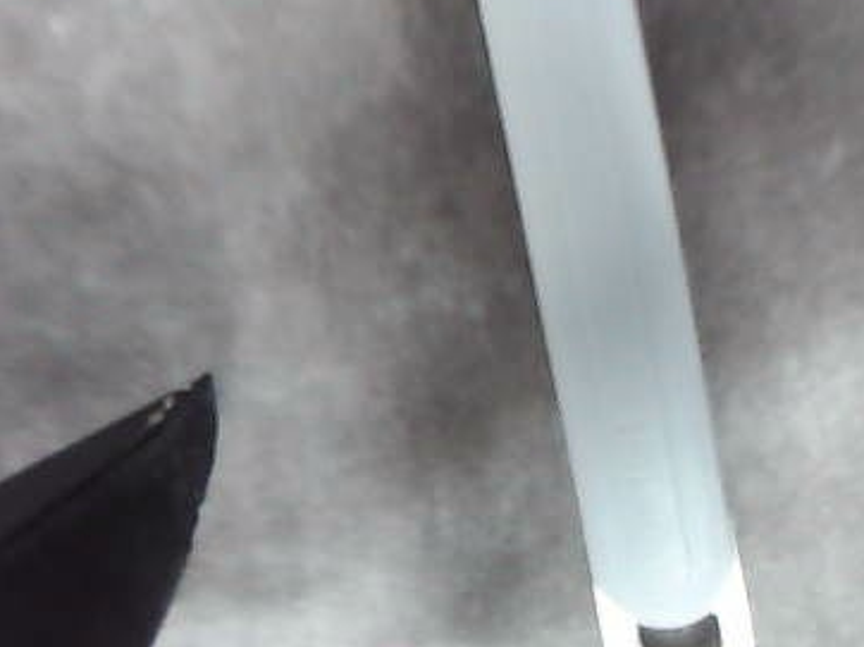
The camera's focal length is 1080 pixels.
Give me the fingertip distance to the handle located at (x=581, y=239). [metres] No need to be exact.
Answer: 0.02
